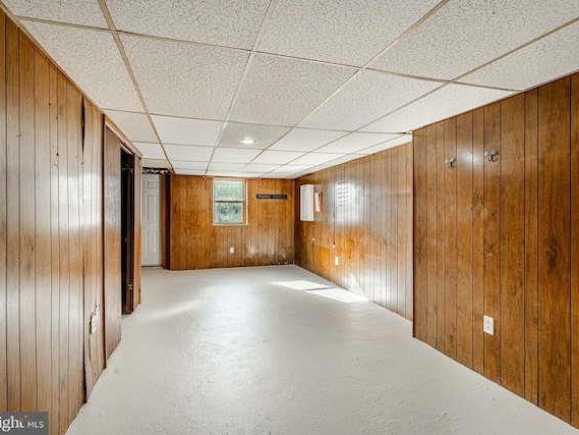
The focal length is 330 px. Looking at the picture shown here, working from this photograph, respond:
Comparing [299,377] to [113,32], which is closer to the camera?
[113,32]

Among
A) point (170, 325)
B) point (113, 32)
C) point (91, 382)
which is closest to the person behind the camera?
point (113, 32)

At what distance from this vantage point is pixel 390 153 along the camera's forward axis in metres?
4.17

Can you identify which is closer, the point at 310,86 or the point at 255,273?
the point at 310,86

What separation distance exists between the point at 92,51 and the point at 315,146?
2.58m

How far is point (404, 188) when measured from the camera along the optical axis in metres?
3.90

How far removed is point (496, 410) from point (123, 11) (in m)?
2.92

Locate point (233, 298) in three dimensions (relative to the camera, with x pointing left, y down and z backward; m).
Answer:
(0.80, 1.17, -4.78)

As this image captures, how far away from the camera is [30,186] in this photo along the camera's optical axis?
1542 millimetres

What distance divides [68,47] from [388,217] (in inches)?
142

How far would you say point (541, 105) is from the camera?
2.03 meters

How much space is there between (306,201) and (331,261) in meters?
1.54

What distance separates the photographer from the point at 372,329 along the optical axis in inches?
138

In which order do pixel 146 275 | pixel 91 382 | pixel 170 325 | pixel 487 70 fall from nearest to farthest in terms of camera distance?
pixel 487 70 → pixel 91 382 → pixel 170 325 → pixel 146 275

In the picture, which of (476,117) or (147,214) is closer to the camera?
(476,117)

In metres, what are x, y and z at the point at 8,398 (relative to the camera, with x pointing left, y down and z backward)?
(1.13, 0.73, -1.37)

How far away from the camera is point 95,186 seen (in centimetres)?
255

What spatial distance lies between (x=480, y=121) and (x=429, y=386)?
2.02 m

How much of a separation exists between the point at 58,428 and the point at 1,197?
1340 mm

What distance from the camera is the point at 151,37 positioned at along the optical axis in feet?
4.92

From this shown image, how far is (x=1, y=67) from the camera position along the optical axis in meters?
1.32

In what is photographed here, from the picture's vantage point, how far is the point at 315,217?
6639 mm

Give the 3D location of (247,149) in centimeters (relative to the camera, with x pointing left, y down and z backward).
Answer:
(51, -84, -410)
